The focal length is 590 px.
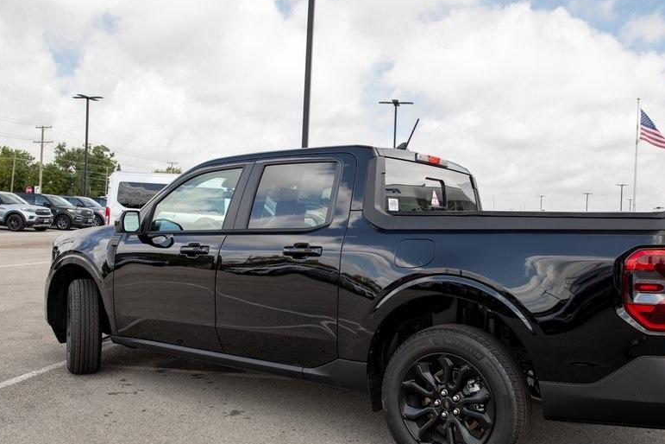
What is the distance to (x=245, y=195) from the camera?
3.87 metres

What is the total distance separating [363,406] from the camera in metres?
4.03

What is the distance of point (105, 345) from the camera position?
227 inches

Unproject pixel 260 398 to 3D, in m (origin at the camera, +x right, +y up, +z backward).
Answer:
(-0.49, -1.22, -4.12)

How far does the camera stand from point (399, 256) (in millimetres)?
3093

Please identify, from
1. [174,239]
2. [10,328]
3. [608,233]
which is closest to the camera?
[608,233]

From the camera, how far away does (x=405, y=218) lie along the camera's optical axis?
10.4 ft

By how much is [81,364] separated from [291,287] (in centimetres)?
210

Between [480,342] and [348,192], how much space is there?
1155 mm

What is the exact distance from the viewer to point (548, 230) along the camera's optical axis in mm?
2712

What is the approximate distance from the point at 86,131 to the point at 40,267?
35.2 meters

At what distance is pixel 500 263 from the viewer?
2.79 m

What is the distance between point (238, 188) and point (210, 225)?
1.03ft

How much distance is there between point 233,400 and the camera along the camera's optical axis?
4073 millimetres

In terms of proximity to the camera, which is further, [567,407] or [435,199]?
[435,199]

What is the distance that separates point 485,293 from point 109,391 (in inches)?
111

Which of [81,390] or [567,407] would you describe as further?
[81,390]

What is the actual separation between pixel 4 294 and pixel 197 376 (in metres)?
5.21

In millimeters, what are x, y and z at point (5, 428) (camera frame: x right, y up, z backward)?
(-1880, -1191, -3497)

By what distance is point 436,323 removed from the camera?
3.28m

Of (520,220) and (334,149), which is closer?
(520,220)

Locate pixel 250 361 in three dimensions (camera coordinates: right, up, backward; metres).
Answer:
(-0.50, -0.86, -3.66)

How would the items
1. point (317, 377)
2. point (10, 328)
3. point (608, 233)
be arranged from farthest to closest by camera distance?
point (10, 328) > point (317, 377) > point (608, 233)
